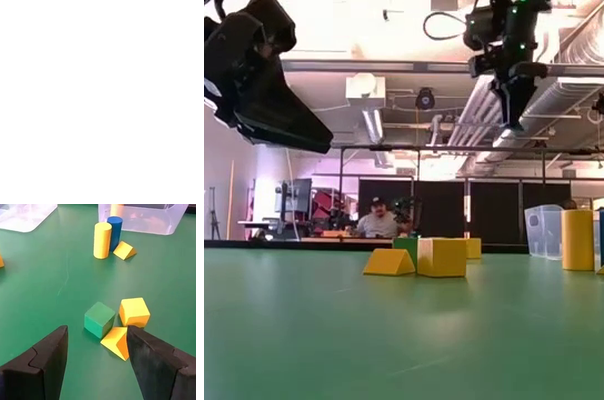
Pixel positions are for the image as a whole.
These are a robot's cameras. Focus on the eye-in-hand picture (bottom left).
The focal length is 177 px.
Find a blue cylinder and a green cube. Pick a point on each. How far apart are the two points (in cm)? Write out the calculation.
Blue cylinder: pixel (114, 230), depth ≈ 32.9 cm
Green cube: pixel (99, 319), depth ≈ 22.0 cm
Offset across the image ≈ 16.1 cm
Depth offset = 32.9 - 22.0 = 10.9 cm
Distance = √(offset across the image² + depth offset²) = √(16.1² + 10.9²) = 19.4 cm
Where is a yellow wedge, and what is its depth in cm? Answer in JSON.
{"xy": [117, 342], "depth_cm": 21.2}
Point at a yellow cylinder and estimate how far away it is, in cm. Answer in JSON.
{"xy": [102, 240], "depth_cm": 31.9}
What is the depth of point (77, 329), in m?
0.25
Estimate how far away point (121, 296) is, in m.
0.29
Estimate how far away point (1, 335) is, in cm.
24.2
